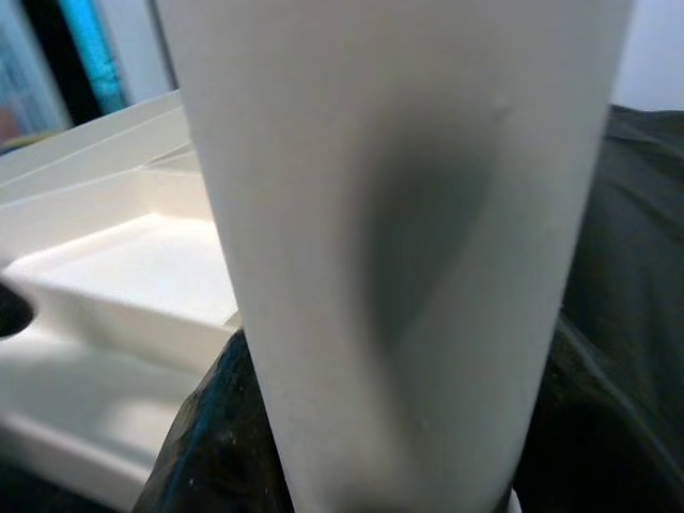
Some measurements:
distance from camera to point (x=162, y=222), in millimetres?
approximately 285 millimetres
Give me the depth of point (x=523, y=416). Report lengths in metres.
approximately 0.059 metres
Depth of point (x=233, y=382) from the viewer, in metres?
approximately 0.062 metres
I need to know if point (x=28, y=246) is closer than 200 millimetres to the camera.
no
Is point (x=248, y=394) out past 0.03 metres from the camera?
yes
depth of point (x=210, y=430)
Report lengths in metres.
approximately 0.057 metres
